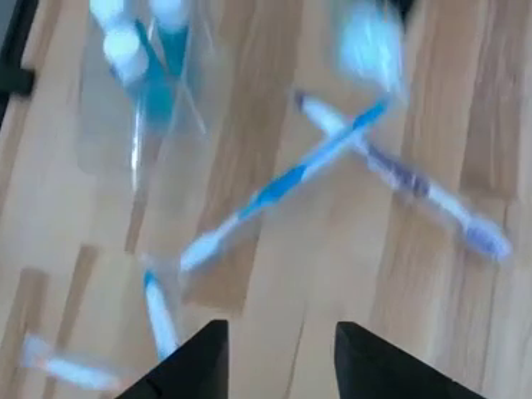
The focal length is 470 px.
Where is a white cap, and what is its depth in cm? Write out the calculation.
Pixel: (125, 52)
Endpoints: (107, 61), (141, 45)
Size in pixels = √((141 - 107)² + (61 - 45)²) = 38 px
True size ≈ 2.2 cm
Depth = focal length × true size / size in pixels = 470 × 2.2 / 38 = 27.2 cm
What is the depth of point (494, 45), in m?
0.339
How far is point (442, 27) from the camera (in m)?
0.347
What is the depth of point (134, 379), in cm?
33.5
